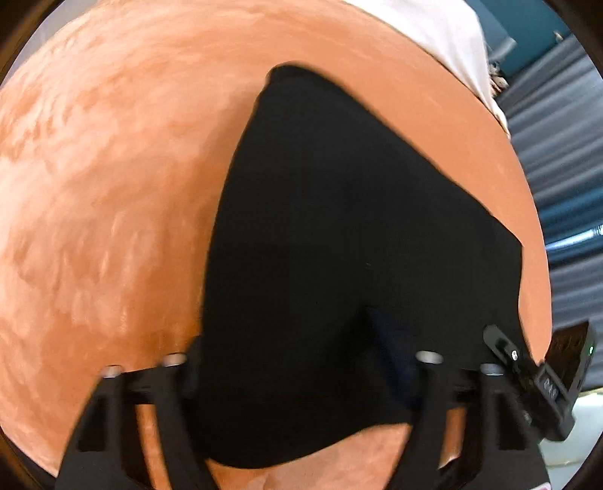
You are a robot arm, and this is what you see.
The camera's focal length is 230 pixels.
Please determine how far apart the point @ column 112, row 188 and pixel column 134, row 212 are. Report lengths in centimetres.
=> Best guess: 3.0 cm.
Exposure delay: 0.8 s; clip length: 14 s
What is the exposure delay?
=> The exposure delay is 0.8 s.
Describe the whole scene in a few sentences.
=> A piece of dark, black cloth lies on a smooth orange surface. Black gripper parts come in from the bottom of the view, and a black device with pale lettering is at the right. Something white is at the top edge, with grey-blue folded material beyond the orange surface on the right.
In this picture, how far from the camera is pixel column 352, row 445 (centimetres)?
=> 13.8 cm, roughly.
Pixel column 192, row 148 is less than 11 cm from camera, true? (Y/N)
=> N
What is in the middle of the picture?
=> A piece of black cloth
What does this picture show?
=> It shows a black cloth on an orange surface, seen from above with black gripper parts at the bottom of the frame.
